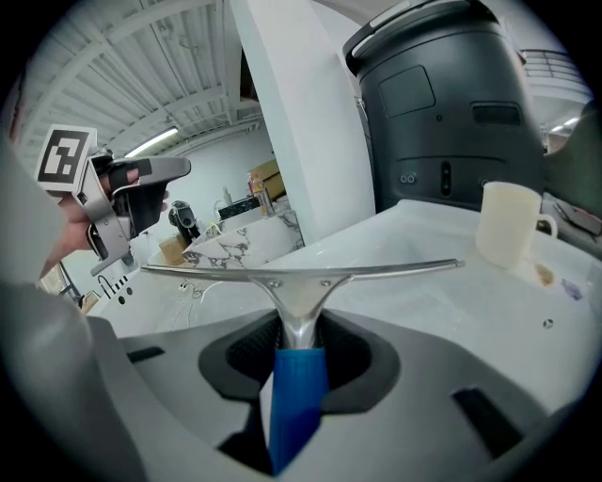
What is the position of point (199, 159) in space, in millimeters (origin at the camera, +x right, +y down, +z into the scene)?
(-2558, -2027, 2891)

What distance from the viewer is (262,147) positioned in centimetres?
334.9

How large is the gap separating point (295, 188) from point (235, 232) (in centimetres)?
25.9

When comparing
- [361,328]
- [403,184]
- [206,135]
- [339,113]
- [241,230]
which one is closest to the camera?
[361,328]

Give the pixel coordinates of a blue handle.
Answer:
[293,396]

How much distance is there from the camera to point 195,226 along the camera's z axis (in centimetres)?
239.3

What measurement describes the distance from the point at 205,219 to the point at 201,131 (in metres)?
2.319

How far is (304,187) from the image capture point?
1.190 feet

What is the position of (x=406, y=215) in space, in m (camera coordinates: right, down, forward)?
(0.236, -0.054, 0.271)

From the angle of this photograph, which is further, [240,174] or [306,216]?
[240,174]

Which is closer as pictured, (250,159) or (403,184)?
(403,184)

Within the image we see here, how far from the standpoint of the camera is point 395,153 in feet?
1.161

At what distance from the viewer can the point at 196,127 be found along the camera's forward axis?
2352 millimetres

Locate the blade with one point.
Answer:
(302,272)

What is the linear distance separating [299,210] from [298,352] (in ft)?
1.434

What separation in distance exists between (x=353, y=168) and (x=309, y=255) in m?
0.307

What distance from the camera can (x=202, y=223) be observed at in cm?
338.0

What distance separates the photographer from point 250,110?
7.745 ft

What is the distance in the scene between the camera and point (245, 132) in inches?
120.34
